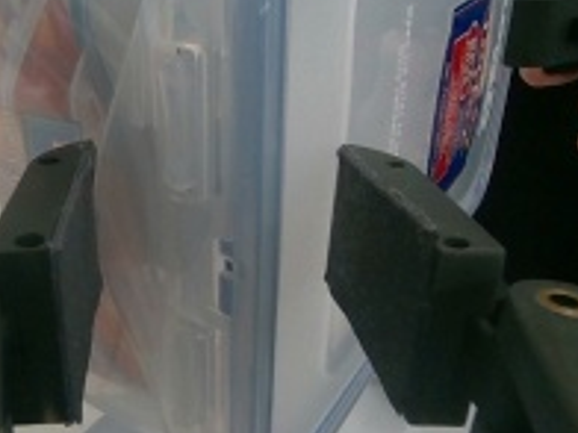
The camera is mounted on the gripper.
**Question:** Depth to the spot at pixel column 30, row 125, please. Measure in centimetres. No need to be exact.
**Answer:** about 14 cm

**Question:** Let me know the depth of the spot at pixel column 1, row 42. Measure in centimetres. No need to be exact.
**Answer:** about 14 cm

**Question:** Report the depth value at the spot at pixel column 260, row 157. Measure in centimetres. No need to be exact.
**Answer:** about 11 cm

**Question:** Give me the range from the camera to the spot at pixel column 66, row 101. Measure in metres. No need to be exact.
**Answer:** about 0.13 m

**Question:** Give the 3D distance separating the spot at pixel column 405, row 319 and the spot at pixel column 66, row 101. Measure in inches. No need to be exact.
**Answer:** about 3 in

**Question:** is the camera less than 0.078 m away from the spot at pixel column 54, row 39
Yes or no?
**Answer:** no

